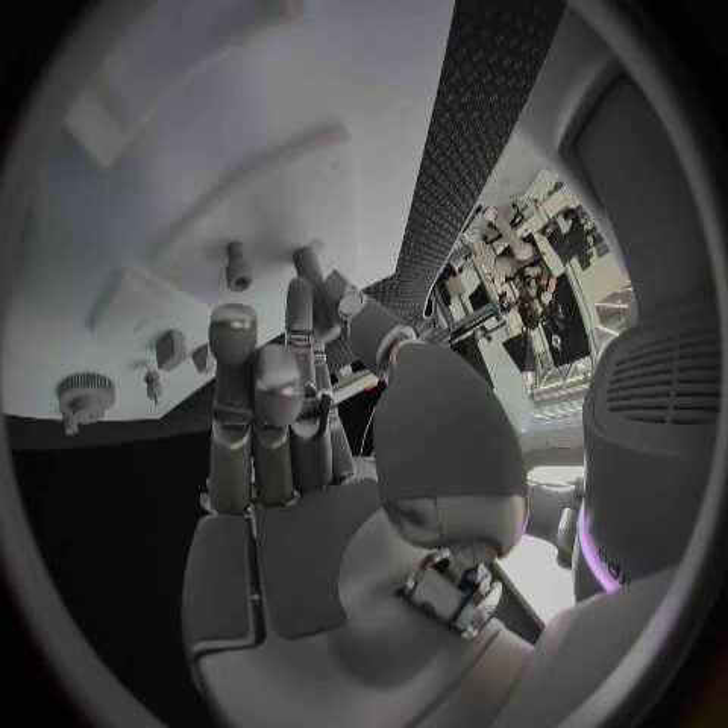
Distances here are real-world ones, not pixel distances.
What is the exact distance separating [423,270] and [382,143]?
0.210 m

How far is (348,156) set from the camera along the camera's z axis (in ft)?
0.272

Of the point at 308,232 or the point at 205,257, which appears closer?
the point at 205,257

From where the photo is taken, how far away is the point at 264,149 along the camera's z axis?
0.062m

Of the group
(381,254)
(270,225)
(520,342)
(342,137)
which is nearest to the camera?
(342,137)

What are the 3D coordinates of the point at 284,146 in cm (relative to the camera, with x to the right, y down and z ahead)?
(-3.2, -7.5, 6.5)

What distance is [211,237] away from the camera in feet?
0.260

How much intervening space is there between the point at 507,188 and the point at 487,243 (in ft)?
2.388

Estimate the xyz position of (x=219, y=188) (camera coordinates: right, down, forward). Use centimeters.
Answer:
(-6.2, -6.2, 6.5)

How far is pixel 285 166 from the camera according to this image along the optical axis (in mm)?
72

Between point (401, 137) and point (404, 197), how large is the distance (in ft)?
0.150

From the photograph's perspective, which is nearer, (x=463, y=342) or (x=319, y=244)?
(x=319, y=244)

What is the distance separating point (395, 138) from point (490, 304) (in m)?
1.278

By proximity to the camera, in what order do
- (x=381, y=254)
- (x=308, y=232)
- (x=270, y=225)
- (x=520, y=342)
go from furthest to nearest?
(x=520, y=342) > (x=381, y=254) > (x=308, y=232) > (x=270, y=225)

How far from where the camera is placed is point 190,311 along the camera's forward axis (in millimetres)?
112

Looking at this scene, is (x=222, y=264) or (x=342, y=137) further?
(x=222, y=264)

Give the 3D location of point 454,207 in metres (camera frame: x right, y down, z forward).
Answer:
(0.095, -0.125, 0.168)

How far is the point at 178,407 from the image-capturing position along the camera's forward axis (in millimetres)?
238

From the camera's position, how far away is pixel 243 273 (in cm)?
8.7

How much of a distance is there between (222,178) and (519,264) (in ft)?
9.214

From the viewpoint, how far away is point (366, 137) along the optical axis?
0.078 m

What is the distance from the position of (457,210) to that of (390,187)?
0.105 m

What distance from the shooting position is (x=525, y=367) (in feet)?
8.155
